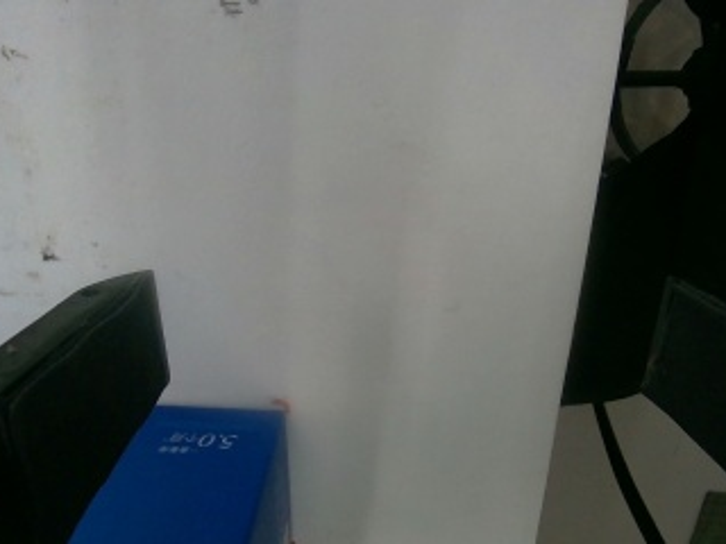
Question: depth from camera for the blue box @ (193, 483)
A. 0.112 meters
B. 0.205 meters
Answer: B

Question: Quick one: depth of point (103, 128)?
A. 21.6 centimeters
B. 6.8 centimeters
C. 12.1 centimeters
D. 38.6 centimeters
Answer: A

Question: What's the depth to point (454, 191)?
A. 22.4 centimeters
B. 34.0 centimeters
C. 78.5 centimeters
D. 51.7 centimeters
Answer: A

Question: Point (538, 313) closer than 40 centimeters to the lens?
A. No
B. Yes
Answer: B

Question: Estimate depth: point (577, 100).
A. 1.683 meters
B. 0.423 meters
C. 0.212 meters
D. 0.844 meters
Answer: C

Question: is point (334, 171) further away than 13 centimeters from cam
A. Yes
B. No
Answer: A

